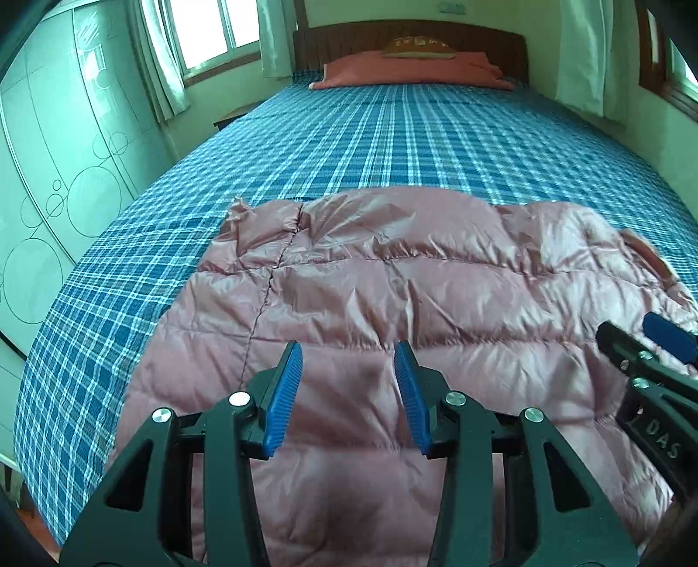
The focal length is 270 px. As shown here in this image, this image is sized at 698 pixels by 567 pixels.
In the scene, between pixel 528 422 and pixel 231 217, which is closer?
pixel 528 422

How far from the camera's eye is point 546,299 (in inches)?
5.28

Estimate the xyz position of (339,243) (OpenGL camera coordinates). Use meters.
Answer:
(-0.006, 0.028, -0.186)

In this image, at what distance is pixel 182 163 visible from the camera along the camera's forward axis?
55.1 cm

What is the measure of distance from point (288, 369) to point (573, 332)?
160 millimetres

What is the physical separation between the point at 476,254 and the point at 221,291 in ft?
0.59

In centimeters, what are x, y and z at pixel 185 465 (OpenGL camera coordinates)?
(-4.7, -5.2, -5.2)

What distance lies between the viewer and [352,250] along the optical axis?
0.18m

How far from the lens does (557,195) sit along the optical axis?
27.8 cm

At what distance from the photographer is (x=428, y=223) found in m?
0.18

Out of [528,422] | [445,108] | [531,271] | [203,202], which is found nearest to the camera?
[528,422]

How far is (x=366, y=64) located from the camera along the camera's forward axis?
102.4cm

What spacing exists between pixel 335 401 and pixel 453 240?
0.409 feet

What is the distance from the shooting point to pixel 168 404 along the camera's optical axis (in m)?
0.12

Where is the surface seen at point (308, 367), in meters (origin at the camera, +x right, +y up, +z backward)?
(-0.021, -0.044, -0.134)

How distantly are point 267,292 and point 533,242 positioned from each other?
19.7 centimetres

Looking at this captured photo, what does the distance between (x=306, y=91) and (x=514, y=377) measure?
133.9cm

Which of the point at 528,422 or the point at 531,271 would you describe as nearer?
the point at 528,422

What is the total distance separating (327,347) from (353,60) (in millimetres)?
1597

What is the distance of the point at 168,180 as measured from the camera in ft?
1.58

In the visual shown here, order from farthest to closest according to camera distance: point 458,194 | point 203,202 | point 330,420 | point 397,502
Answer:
point 203,202
point 458,194
point 330,420
point 397,502

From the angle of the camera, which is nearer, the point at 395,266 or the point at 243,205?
the point at 395,266

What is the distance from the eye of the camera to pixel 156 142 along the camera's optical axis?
1620 mm
